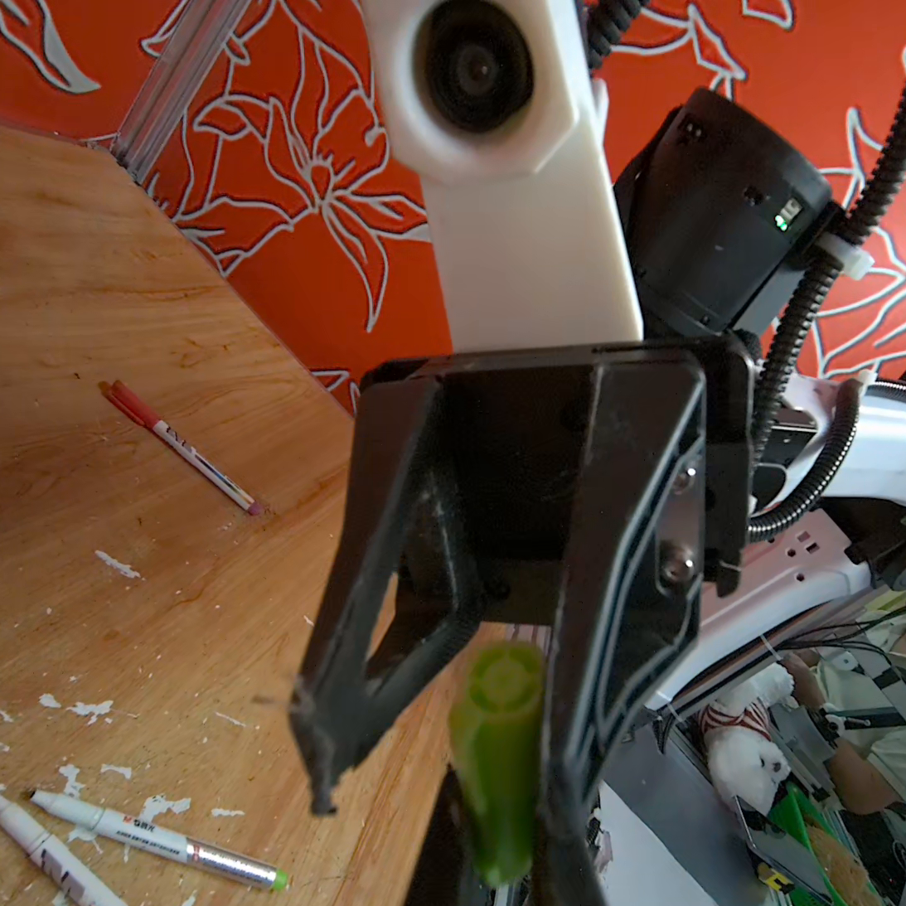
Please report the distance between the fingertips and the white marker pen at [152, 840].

about 26.7 cm

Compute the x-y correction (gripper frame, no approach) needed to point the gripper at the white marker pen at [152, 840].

16.3 cm left and 18.1 cm down

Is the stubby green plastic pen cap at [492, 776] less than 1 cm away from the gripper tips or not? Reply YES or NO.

NO

